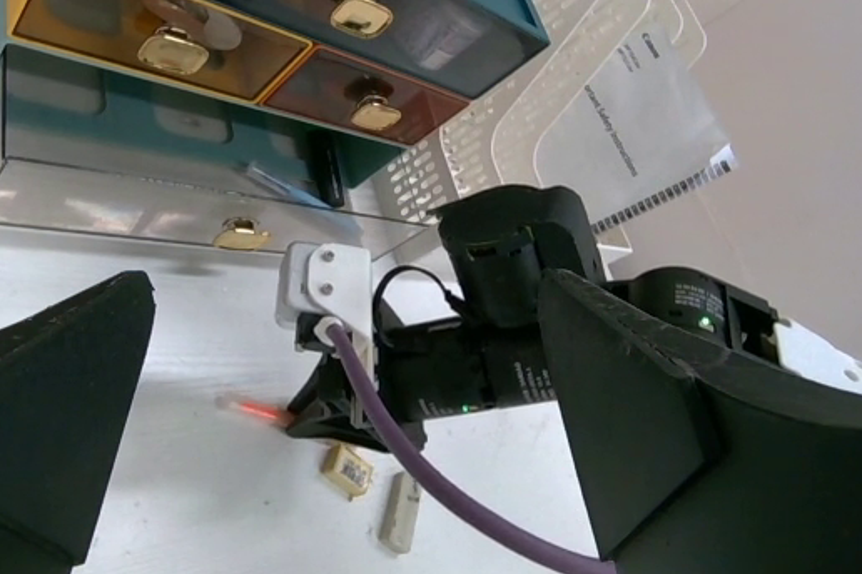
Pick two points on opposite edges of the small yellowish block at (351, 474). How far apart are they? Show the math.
Actual size ≈ 3.9 cm
Edge pixels: (325, 453), (368, 488)
Apparent size = √((368 - 325)² + (488 - 453)²) = 55 px
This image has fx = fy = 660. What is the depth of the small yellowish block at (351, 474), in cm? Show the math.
Depth = focal length · actual size / apparent size = 660 · 3.9 / 55 = 46.8 cm
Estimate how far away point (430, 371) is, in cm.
36.2
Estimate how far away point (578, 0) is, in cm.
60.5
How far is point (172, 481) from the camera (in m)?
0.39
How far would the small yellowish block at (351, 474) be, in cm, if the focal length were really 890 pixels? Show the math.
Depth = focal length · actual size / apparent size = 890 · 3.9 / 55 = 63.1 cm
